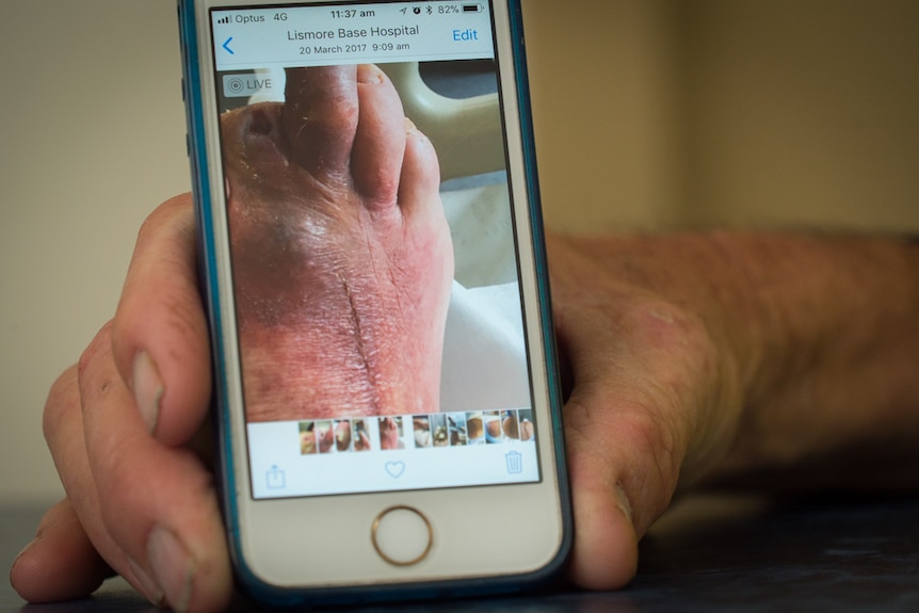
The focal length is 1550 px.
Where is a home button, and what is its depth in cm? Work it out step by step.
Pixel: (402, 535)
Opposite edges: (373, 520), (430, 551)
Apparent size = √((430 - 373)² + (551 - 520)²) = 65 px
True size ≈ 1.1 cm
Depth = focal length × true size / apparent size = 1550 × 1.1 / 65 = 26.2 cm
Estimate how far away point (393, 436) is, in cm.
27.4
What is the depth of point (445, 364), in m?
0.279
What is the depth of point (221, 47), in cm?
29.2
